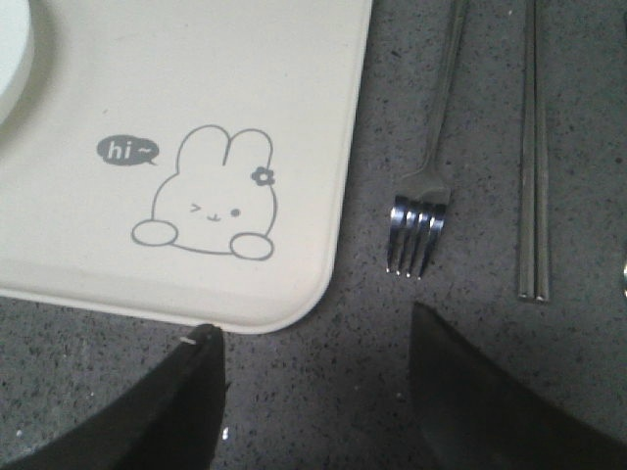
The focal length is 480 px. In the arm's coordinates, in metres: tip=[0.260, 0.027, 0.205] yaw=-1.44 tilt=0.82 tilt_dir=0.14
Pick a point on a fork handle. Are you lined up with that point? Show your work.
Fork handle: at (434, 124)
Going straight down, the gripper lands at: (326, 401)
Gap right in the picture ~ 0.060 m
Gap up in the picture ~ 0.132 m
Picture right, in the arm's axes = (cos(yaw), sin(yaw)) = (cos(-1.44), sin(-1.44)) = (0.130, -0.991)
Picture up, in the arm's axes = (-sin(yaw), cos(yaw)) = (0.991, 0.130)
Move = gap right * picture right + gap up * picture up = 0.060 * (0.130, -0.991) + 0.132 * (0.991, 0.130) = (0.139, -0.042) m
New position = tip + move = (0.260, 0.027) + (0.139, -0.042) = (0.399, -0.015) m
Distance to move = sqrt(0.139**2 + (-0.042)**2) = 0.145 m
Lined up (within 0.02 m)? 0.145 >= 0.02, so no
